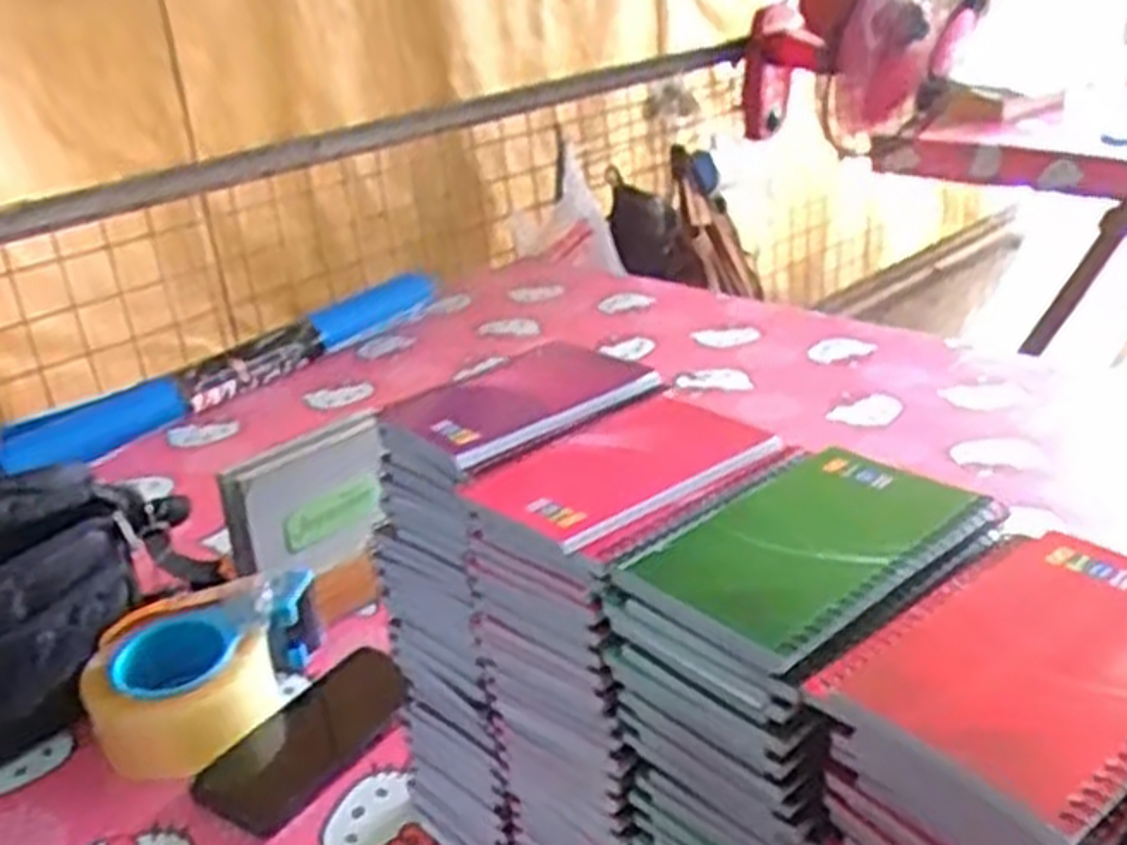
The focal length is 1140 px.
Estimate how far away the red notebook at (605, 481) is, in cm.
53.2
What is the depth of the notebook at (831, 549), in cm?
45.2
